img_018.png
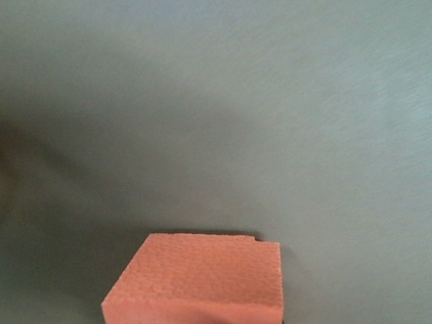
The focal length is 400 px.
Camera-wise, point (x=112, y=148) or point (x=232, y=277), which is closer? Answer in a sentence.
Point (x=232, y=277) is in front.
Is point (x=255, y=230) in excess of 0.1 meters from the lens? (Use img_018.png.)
Yes
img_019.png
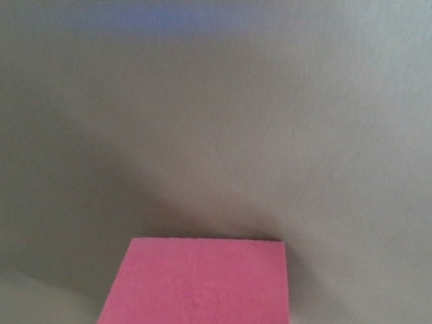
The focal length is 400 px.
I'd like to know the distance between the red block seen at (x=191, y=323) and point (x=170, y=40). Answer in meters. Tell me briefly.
Roughly 0.087 meters.
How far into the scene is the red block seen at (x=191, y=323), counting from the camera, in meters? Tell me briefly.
Roughly 0.116 meters from the viewpoint.
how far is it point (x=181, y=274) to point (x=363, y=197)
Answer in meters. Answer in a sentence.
It comes to 0.068 meters.
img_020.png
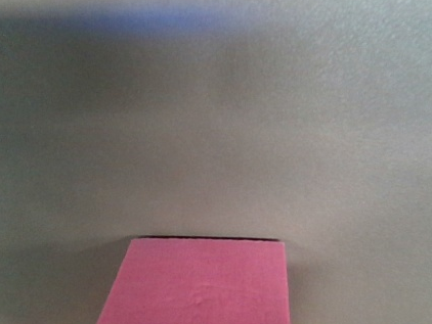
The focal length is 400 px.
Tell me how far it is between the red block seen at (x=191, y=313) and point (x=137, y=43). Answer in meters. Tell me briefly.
Estimated: 0.087 meters.
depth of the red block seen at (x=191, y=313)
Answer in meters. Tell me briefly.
Estimated at 0.117 meters.
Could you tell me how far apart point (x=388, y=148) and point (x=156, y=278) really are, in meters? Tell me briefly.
Estimated: 0.092 meters.
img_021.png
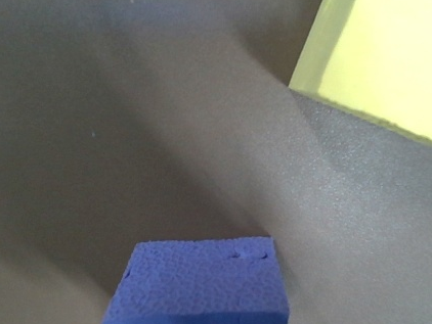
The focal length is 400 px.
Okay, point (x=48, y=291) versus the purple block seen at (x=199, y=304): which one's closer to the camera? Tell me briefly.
the purple block seen at (x=199, y=304)
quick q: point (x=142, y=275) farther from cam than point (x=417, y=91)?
Yes
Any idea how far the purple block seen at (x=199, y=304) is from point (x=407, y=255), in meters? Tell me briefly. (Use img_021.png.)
Best guess: 0.105 meters.
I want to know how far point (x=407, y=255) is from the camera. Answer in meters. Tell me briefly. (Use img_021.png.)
Looks like 0.173 meters.
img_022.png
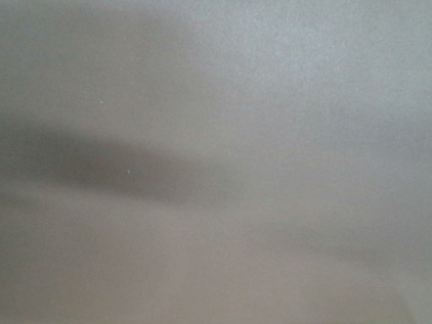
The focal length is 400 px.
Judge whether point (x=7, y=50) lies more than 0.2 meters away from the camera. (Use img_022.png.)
Yes
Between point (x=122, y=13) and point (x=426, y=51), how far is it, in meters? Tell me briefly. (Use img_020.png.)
About 0.097 meters apart.
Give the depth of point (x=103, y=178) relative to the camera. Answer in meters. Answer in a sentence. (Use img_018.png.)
Point (x=103, y=178) sits about 0.186 meters away.
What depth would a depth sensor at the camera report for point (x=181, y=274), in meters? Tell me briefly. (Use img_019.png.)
About 0.134 meters.
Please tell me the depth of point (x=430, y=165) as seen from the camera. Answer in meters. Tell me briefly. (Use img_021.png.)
Estimated at 0.166 meters.
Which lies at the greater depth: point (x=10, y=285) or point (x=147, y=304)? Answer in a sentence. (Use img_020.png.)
Point (x=10, y=285) sits farther back.
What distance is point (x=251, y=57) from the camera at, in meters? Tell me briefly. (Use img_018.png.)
Close to 0.172 meters.
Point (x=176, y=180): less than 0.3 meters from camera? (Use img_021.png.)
Yes
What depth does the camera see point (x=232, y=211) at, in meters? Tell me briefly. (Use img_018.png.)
0.181 meters or so.
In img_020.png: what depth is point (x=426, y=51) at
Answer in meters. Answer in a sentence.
The camera is 0.126 meters from point (x=426, y=51).
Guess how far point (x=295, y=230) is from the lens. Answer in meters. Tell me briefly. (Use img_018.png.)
Somewhere near 0.179 meters.
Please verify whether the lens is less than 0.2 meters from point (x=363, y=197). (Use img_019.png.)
Yes
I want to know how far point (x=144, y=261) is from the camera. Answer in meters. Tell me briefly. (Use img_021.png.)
Around 0.151 meters.
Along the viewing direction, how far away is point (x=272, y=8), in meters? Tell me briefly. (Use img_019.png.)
Roughly 0.118 meters.
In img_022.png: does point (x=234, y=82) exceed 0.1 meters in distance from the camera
Yes
